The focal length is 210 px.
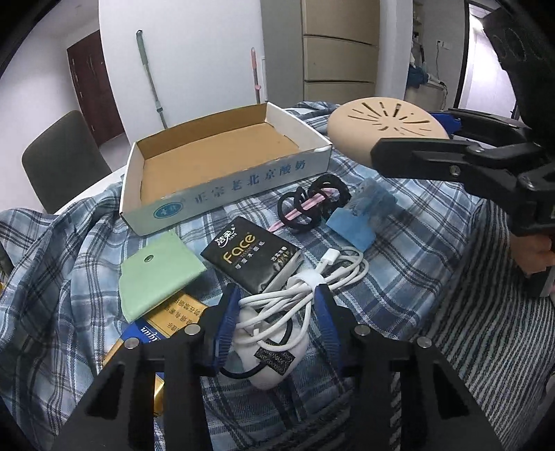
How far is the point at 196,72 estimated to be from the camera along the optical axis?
36.33 inches

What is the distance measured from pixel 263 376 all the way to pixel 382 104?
0.188 meters

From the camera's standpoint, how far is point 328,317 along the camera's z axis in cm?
8.8

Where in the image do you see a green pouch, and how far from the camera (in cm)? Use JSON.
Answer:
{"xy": [156, 273], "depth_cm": 14.2}

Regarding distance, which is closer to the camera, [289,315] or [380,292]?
[289,315]

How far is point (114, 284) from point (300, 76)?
111.2 cm

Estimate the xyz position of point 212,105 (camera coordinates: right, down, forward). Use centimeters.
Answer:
(-41.0, -81.7, 113.3)

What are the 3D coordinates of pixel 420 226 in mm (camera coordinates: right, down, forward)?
(154, -8, 192)

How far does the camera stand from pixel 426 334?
0.348 ft

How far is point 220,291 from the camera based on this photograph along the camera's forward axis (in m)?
0.160

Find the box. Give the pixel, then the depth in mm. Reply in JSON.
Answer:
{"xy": [207, 162], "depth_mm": 276}

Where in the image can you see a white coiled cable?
[312, 284]

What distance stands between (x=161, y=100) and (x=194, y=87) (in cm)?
21.8

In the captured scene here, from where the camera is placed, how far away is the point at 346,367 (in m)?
0.062

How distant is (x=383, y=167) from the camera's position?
0.089 m

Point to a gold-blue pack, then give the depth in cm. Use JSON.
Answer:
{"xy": [156, 322], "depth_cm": 12.0}

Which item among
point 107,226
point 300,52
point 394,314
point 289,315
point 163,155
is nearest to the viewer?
point 289,315

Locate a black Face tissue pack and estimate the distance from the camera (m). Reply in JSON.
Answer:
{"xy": [251, 258], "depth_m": 0.150}

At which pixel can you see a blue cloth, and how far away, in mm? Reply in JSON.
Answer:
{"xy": [360, 215], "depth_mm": 177}

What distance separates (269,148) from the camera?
0.294 metres

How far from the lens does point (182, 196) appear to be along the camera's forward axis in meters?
0.185

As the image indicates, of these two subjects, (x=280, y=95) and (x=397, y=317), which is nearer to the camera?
(x=397, y=317)

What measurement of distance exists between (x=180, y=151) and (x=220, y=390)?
0.326m
